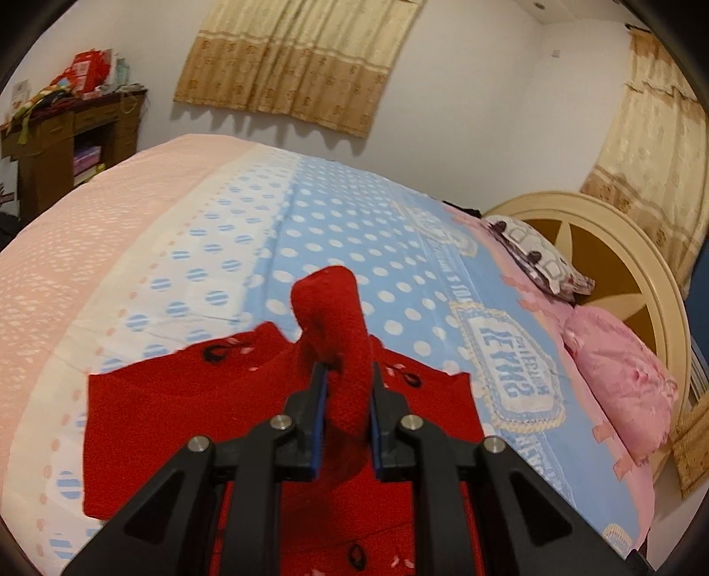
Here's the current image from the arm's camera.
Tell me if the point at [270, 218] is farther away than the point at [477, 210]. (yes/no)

No.

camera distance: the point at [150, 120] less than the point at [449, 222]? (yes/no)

No.

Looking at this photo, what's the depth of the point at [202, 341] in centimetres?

Close to 27.7 centimetres.

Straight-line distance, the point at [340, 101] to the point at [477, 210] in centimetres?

Somewhere around 121.0 centimetres.

